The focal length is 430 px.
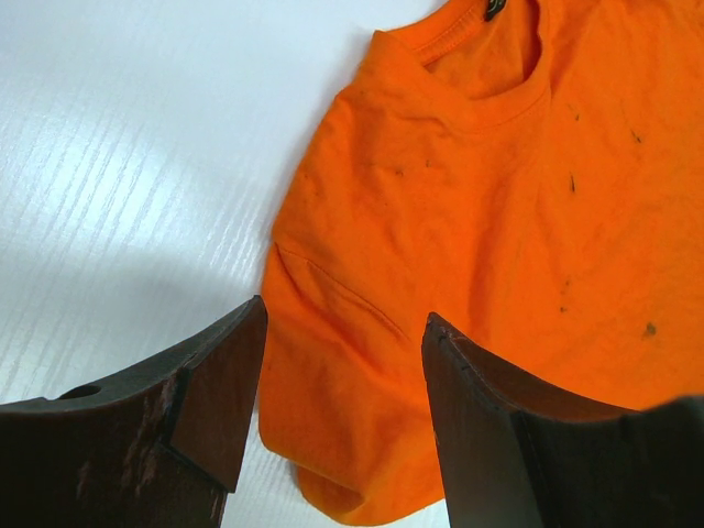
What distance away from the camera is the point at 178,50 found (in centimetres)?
19.1

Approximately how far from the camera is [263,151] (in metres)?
0.209

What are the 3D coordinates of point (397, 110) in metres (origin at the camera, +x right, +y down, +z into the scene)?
(0.022, -0.084, 0.226)

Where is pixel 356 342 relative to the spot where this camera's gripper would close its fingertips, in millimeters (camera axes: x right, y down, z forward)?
(7, 18, 67)

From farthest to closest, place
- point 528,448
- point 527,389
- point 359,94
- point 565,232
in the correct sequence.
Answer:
1. point 565,232
2. point 359,94
3. point 527,389
4. point 528,448

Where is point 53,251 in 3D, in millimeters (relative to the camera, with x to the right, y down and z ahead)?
(-122, -7, 172)

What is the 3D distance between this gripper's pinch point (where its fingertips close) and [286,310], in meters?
0.067

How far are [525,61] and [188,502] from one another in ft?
0.976

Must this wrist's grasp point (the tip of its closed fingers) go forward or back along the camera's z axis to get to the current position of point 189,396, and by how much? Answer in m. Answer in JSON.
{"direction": "back", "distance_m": 0.057}

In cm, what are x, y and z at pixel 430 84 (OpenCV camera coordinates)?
(4.2, -10.2, 23.5)

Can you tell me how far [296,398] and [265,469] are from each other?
46mm

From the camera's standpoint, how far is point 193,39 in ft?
0.635

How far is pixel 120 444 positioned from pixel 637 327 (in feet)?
1.243

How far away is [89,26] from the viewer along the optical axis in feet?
0.577

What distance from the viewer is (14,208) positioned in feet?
0.546

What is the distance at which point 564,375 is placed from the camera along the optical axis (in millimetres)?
304

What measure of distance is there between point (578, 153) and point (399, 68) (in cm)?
15.8

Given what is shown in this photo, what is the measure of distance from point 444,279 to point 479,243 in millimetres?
33

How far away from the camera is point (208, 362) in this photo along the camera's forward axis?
104 mm

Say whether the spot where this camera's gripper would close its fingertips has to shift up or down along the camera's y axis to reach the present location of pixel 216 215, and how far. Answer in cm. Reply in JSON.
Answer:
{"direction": "up", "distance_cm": 4.4}

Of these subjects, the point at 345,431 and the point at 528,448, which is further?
the point at 345,431

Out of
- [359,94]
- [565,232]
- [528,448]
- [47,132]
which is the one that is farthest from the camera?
[565,232]

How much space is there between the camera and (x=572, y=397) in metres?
0.077

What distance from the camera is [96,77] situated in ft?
0.581

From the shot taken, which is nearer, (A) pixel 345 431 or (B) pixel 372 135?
(A) pixel 345 431

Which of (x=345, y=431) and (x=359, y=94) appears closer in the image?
(x=345, y=431)

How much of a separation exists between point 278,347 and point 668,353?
0.342 m
